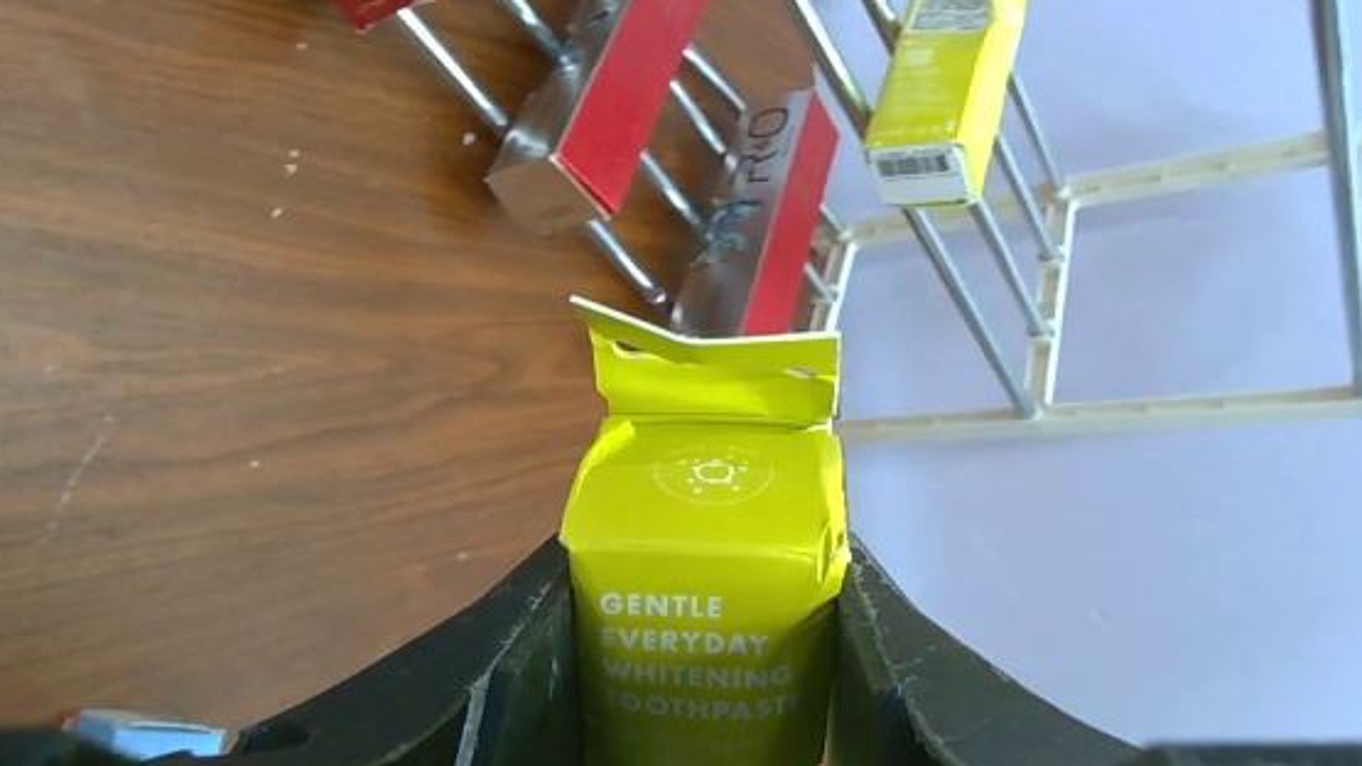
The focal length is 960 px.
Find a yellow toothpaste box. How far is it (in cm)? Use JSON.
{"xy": [941, 99], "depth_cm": 36.7}
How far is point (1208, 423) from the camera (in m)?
0.486
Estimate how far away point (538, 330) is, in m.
0.485
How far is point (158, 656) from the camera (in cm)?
32.5
